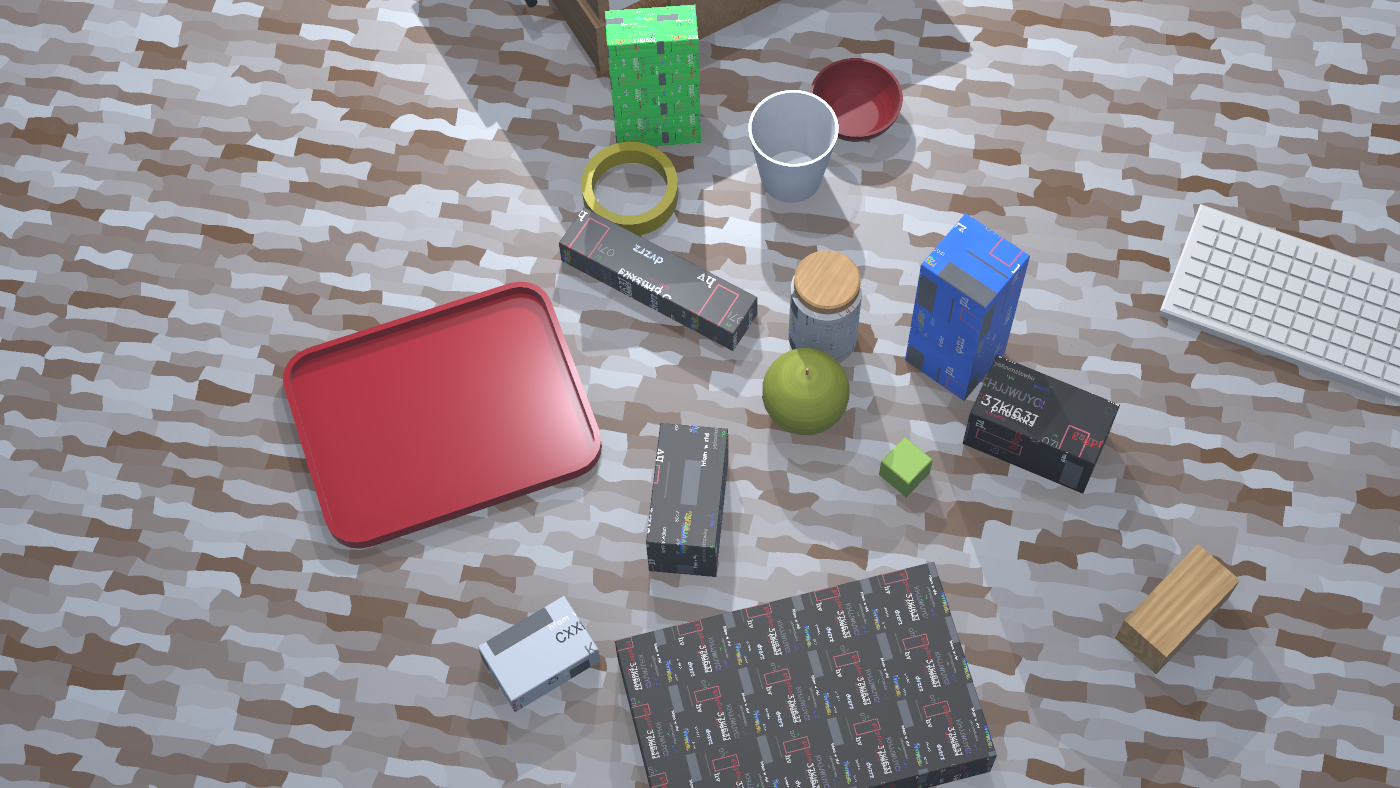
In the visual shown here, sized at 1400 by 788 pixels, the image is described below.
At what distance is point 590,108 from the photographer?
216.6 cm

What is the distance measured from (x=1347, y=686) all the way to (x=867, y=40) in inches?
32.05

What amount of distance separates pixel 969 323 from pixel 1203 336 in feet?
0.965

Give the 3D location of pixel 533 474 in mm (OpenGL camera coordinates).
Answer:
(-158, -76, -1988)

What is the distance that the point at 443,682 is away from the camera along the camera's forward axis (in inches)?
74.99

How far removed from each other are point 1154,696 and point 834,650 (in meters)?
0.296

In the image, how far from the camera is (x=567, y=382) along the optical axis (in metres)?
2.029

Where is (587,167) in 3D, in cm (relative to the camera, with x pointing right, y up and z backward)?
(-11.3, 22.8, -210.8)

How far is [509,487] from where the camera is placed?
196.8 centimetres

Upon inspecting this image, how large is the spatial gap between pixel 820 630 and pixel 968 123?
591mm

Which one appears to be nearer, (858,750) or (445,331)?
(858,750)

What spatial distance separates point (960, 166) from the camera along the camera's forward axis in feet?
6.988

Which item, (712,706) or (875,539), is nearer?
(712,706)

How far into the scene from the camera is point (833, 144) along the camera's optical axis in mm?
2037

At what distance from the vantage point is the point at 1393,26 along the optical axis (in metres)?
2.195

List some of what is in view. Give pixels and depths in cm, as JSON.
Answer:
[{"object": "box", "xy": [1040, 423], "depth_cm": 192.8}]

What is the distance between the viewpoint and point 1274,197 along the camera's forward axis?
2.109 m
